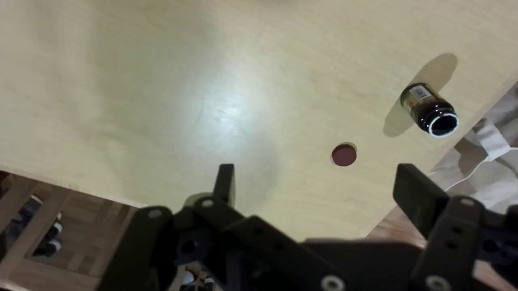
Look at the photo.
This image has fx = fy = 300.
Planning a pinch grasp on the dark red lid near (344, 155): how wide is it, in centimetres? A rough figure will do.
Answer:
4
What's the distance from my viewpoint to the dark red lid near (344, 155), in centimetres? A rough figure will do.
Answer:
50
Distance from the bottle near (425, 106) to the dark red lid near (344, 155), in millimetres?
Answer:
151
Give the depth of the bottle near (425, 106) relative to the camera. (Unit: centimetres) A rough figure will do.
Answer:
39
